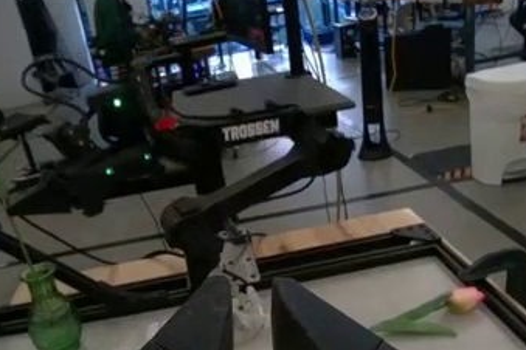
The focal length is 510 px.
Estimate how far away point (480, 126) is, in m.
2.847
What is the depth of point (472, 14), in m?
4.427
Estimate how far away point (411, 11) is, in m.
4.855
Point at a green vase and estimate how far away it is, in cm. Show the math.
Pixel: (55, 324)
Endpoints: (30, 321), (69, 303)
Apparent span = √((69 − 30)² + (321 − 303)²) = 43 px
Physical span ≈ 5.8 cm
Depth = focal length × physical span ÷ apparent span = 510 × 5.8 ÷ 43 = 68.8 cm
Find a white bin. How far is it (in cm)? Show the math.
Pixel: (514, 92)
Endpoints: (513, 65), (521, 177)
Apparent span = √((521 − 513)² + (177 − 65)²) = 112 px
Physical span ≈ 63.4 cm
Depth = focal length × physical span ÷ apparent span = 510 × 63.4 ÷ 112 = 288.7 cm
